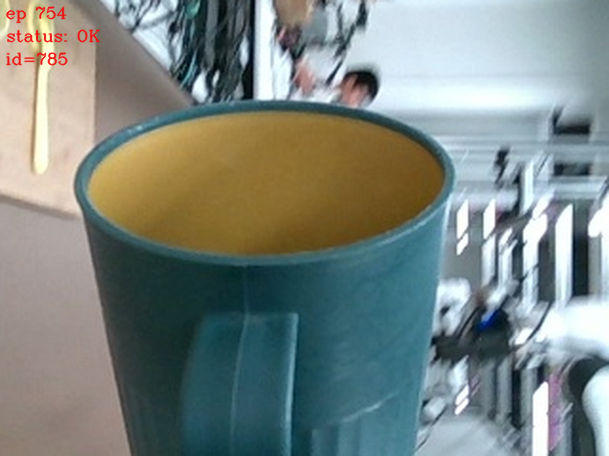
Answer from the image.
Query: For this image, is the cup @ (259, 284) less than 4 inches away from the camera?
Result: no
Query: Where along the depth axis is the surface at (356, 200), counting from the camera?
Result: approx. 7.4 inches
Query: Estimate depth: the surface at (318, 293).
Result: approx. 4.8 inches
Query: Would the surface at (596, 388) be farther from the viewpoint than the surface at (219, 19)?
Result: no
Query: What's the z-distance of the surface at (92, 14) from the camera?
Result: approx. 37.2 inches
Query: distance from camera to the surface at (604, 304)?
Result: approx. 48.3 inches
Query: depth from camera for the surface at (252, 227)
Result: approx. 7.5 inches
